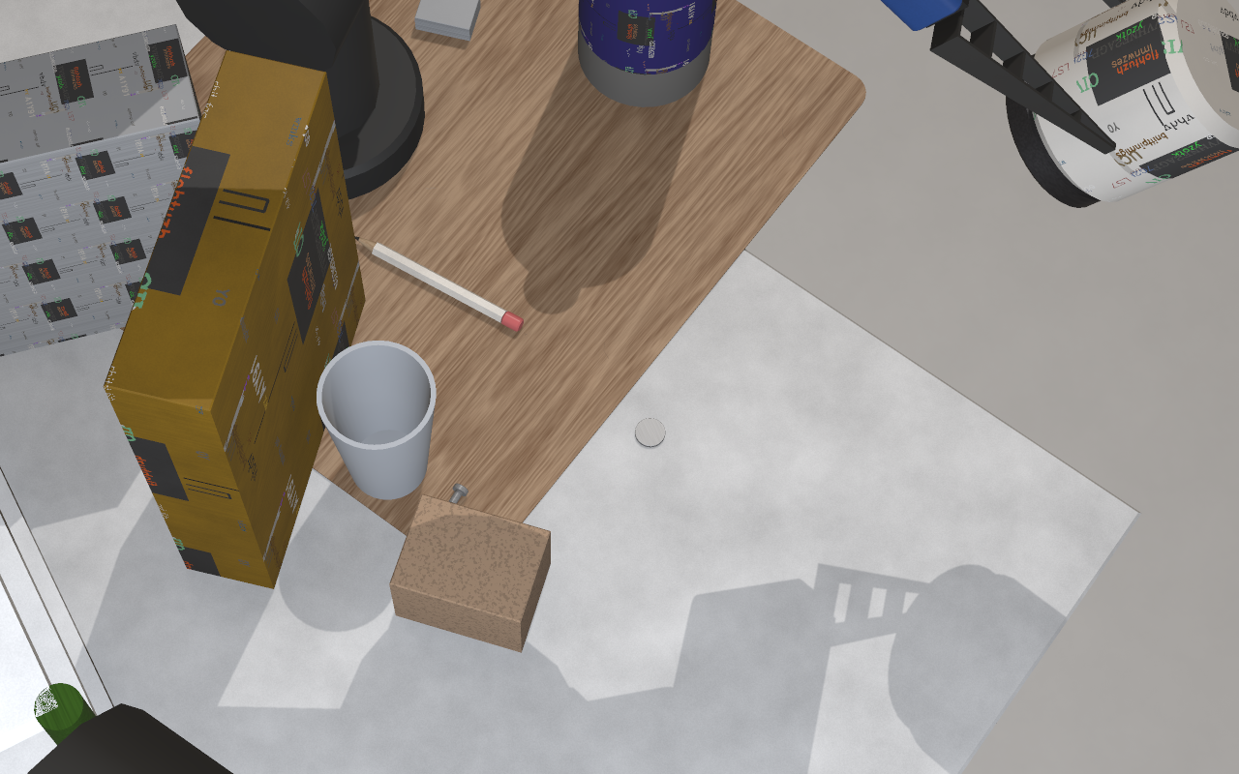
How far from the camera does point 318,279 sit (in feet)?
4.013

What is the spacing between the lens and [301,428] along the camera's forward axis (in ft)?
4.160

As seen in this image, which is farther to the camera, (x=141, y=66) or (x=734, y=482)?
(x=734, y=482)

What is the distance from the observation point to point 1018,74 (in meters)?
1.006

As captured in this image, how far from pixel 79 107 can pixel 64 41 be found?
29.2 cm

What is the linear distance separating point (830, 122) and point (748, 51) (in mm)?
74

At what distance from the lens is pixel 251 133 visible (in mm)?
1111

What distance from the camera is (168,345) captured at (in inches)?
41.82

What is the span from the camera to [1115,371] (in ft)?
7.214

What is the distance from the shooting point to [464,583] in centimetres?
123.8

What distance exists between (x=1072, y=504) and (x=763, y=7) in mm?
1140

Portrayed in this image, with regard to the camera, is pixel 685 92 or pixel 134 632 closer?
pixel 134 632

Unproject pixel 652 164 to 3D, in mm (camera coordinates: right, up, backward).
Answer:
(22, 144, -1419)

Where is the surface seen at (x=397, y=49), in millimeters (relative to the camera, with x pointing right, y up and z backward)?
(-143, 217, -1407)

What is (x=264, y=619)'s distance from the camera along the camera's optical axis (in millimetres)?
1289

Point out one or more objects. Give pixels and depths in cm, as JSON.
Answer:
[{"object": "box", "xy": [470, 573], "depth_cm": 124.1}, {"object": "cup", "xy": [379, 412], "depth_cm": 131.5}]

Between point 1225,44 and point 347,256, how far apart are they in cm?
51.5

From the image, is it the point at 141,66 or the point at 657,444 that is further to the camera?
the point at 657,444
